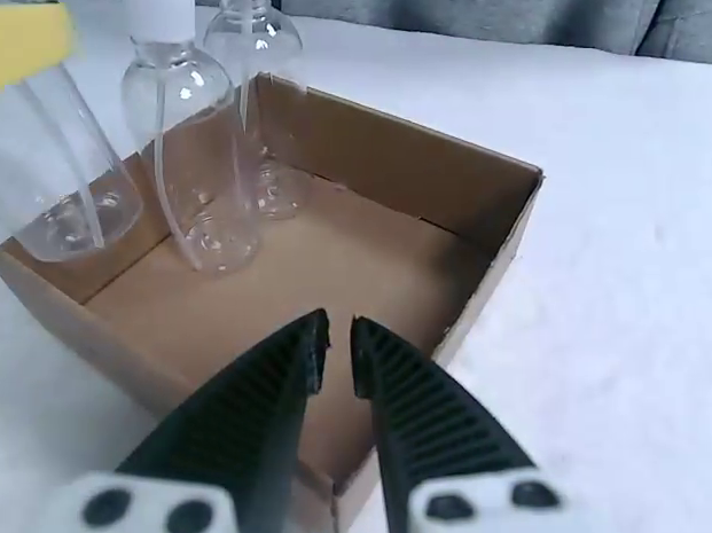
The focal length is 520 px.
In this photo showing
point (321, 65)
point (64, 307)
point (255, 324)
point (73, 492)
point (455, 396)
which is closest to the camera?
point (73, 492)

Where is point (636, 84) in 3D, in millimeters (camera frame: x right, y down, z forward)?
(224, -145, 410)

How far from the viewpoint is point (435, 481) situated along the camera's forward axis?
0.082 m

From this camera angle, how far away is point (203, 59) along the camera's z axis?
192mm

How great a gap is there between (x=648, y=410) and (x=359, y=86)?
0.296 m

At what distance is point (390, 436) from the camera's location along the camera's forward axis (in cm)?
9.6

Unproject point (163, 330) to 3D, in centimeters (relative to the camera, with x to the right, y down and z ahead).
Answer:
(-8.9, 3.0, 24.1)

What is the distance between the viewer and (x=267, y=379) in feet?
0.359

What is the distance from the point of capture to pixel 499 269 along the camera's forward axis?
0.756 feet

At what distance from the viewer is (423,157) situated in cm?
25.8

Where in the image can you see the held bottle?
(49, 165)

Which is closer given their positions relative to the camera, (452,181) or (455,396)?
(455,396)

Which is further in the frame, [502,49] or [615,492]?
[502,49]

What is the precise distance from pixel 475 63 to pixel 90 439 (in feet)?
1.258

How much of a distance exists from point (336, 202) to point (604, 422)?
177 millimetres

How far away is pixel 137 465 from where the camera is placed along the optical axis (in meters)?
0.085

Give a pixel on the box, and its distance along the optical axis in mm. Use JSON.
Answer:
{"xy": [399, 154], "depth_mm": 266}

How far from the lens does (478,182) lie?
0.820 feet
